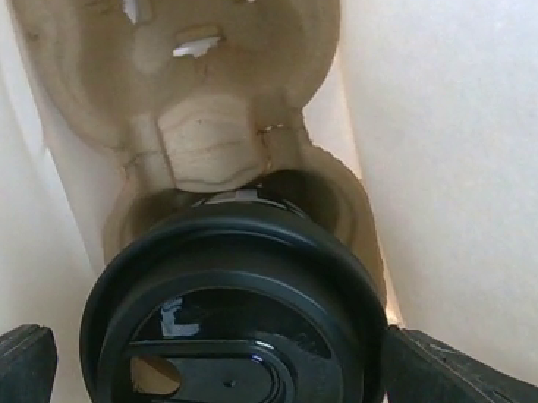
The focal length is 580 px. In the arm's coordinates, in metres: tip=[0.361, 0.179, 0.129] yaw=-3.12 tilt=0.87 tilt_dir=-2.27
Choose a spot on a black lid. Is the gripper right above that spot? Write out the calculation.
Black lid: at (238, 298)
Spot straight below the gripper: (208, 318)
Gap right in the picture ≈ -0.004 m
Gap up in the picture ≈ 0.010 m
Picture right, in the arm's axes = (cos(yaw), sin(yaw)) = (cos(-3.12), sin(-3.12)) = (-1.000, -0.022)
Picture up, in the arm's axes = (-sin(yaw), cos(yaw)) = (0.022, -1.000)
Move = gap right × picture right + gap up × picture up = -0.004 × (-1.000, -0.022) + 0.010 × (0.022, -1.000) = (0.004, -0.010) m
New position = tip + move = (0.361, 0.179) + (0.004, -0.010) = (0.365, 0.169) m
Length of the move = √(0.004² + (-0.010)²) = 0.011 m
Lined up (within 0.02 m)? 0.011 < 0.02, so yes
